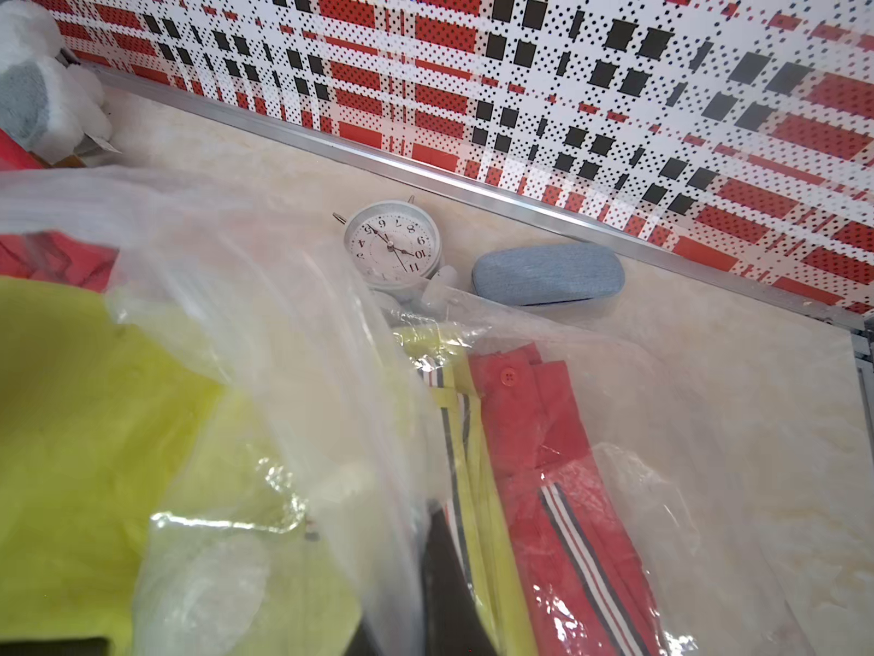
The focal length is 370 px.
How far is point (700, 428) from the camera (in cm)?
35.8
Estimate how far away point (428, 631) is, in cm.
6.1
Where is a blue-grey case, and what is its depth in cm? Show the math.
Location: (561, 271)
Endpoints: (472, 281), (622, 268)
Size in pixels = sqrt((622 - 472)^2 + (281 - 268)^2) = 151 px
True size: about 17.4 cm
Distance from the camera = focal length * true size / size in pixels = 370 * 17.4 / 151 = 42.6 cm
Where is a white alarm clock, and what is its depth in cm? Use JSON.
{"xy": [394, 242], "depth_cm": 38.8}
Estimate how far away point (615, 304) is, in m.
0.425
